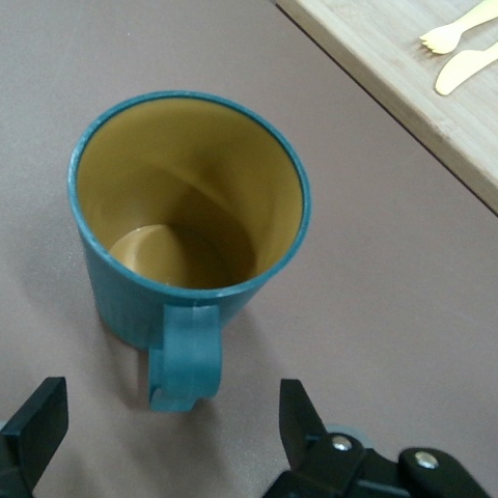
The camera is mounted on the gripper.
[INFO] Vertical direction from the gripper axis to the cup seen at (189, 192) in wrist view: up
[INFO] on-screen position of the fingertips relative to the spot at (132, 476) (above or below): above
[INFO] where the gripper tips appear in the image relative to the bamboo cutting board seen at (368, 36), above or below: below
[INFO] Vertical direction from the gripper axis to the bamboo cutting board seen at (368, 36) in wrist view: up
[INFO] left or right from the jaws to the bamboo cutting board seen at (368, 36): right
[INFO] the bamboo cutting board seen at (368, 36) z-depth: 33.4 centimeters
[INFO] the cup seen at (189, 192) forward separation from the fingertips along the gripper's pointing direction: 4.8 centimeters
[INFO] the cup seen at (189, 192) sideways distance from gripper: right: 0.6 centimeters
